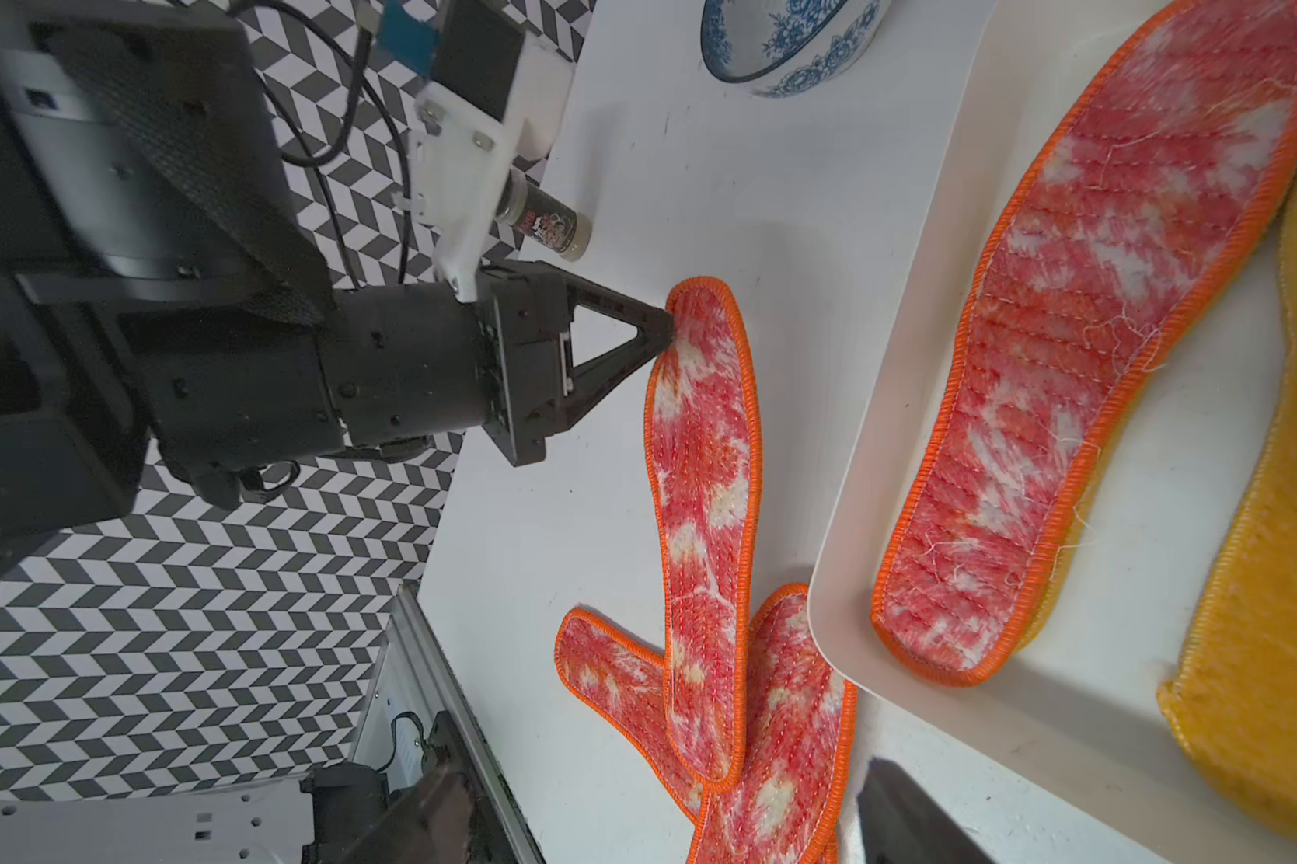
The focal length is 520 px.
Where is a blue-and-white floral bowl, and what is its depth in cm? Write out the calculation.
Position in the image: (759, 47)
Opposite edges: (701, 48), (864, 48)
Size in pixels = 864 - 701 = 163 px
Actual size ≈ 8.9 cm
Distance = focal length * actual size / size in pixels = 520 * 8.9 / 163 = 28.4 cm
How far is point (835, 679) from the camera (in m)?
0.245
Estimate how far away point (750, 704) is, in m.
0.273
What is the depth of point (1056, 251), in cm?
19.5
